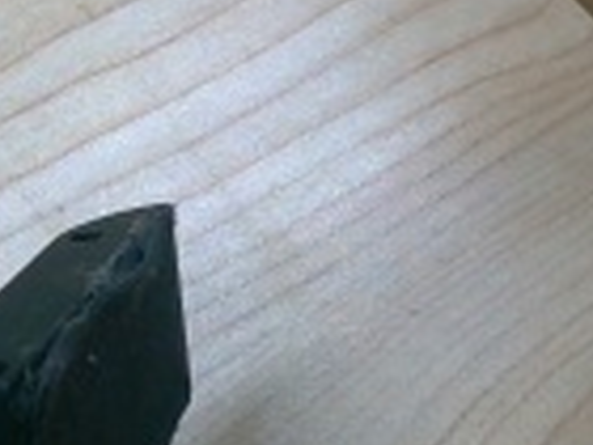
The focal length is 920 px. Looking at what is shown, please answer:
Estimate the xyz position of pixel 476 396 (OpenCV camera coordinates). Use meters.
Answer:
(0.023, 0.022, 0.112)

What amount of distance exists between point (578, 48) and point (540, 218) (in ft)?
0.098

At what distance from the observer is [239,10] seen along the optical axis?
14.1 cm

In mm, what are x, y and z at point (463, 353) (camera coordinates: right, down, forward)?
(21, 17, 114)

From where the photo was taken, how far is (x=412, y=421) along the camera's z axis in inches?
4.36

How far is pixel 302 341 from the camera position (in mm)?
117

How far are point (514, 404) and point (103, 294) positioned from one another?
5.4 cm

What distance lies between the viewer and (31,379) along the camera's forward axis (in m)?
0.072

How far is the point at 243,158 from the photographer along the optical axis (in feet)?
0.425

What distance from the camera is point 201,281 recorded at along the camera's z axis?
0.121m

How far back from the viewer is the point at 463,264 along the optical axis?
0.120 metres

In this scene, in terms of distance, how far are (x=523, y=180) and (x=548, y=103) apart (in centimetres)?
1.4

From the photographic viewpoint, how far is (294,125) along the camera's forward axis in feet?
0.432

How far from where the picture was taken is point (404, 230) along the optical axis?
0.123m

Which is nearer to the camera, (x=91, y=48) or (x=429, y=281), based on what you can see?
(x=429, y=281)

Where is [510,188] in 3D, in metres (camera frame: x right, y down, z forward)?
(0.030, -0.005, 0.125)

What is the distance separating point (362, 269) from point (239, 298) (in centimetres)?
1.6

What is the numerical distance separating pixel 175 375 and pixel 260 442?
0.019m
